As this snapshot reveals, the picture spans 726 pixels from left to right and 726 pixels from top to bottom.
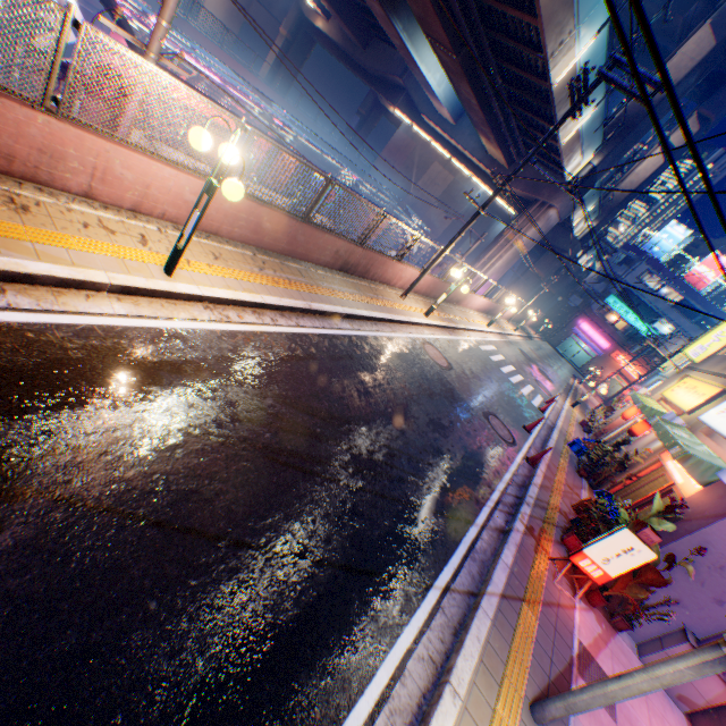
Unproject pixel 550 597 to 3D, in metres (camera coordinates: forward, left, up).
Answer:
(6.52, -3.37, -4.21)

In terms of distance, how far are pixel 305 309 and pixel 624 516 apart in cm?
818

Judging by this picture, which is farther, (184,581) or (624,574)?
(624,574)

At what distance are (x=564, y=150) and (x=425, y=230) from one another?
18.0 m

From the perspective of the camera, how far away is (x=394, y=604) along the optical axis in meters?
4.52

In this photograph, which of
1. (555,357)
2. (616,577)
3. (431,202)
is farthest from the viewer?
(555,357)

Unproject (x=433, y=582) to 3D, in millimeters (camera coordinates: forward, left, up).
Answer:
(5215, -1019, -3153)

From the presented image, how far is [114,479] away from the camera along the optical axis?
3449 mm

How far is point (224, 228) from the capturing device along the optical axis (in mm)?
7656

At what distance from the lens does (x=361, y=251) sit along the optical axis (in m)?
11.3

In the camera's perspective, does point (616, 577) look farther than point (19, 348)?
Yes

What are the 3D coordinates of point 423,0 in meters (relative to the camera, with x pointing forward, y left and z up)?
(12.85, -2.15, 12.83)

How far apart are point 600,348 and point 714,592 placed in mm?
51098

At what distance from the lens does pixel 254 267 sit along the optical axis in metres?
7.96

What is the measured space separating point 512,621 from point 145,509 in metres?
5.31

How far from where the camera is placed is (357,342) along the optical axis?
9305 millimetres

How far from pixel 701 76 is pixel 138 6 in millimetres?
30227

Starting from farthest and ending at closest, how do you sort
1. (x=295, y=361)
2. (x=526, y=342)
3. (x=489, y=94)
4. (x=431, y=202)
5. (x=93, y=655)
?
(x=431, y=202)
(x=526, y=342)
(x=489, y=94)
(x=295, y=361)
(x=93, y=655)

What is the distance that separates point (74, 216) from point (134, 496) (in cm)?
439

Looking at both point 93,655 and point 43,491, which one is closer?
point 93,655

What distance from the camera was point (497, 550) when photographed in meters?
6.74

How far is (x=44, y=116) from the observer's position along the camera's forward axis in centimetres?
471

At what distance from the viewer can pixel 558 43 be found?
42.4 feet
